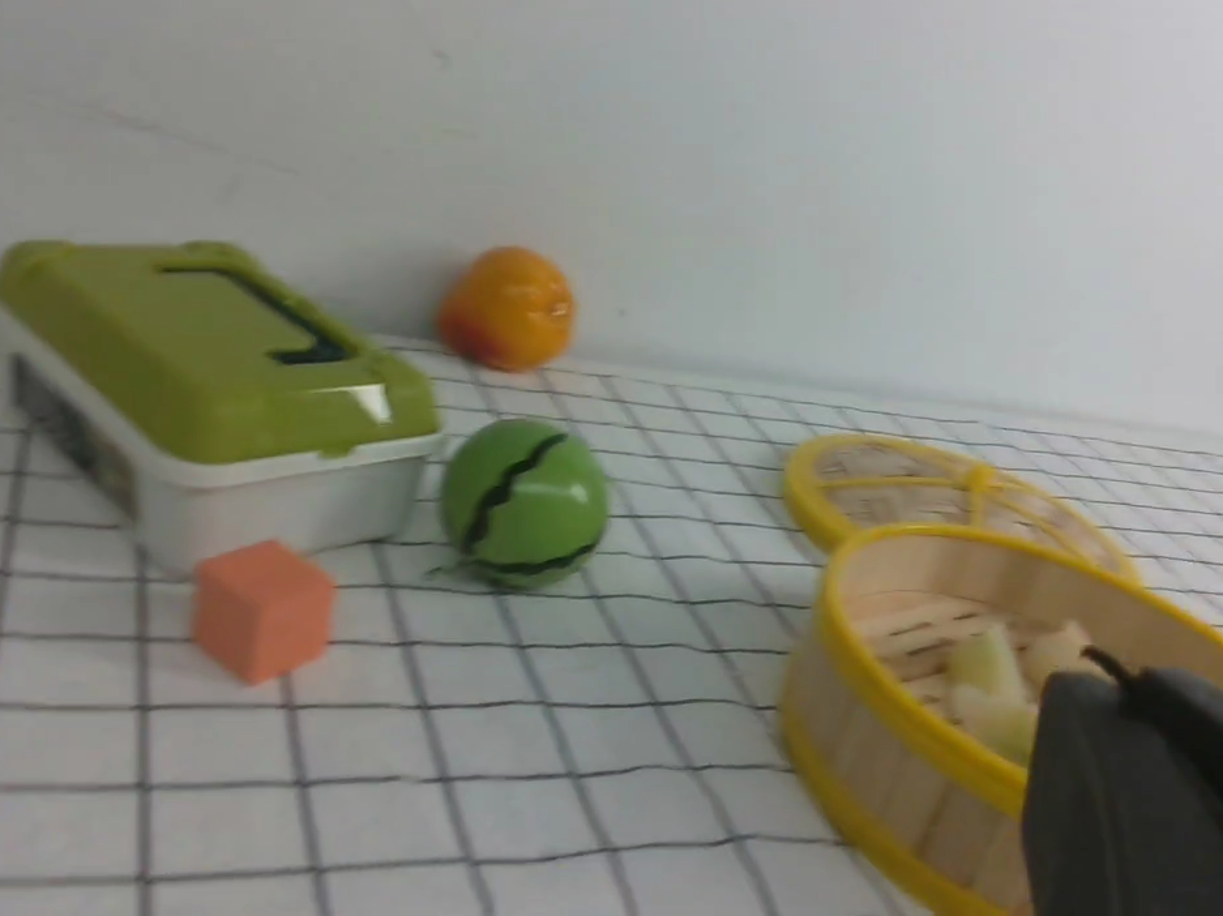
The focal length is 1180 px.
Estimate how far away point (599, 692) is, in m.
0.48
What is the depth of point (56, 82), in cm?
63.8
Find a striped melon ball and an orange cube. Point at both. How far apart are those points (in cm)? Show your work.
Striped melon ball: at (526, 496), depth ≈ 49.8 cm
Orange cube: at (265, 591), depth ≈ 41.6 cm
Gap in the image plane ≈ 8.8 cm
Depth gap = 49.8 - 41.6 = 8.2 cm
Distance = sqrt(gap in the image plane^2 + depth gap^2) = sqrt(8.8^2 + 8.2^2) = 12.0 cm
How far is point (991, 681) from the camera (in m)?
0.49
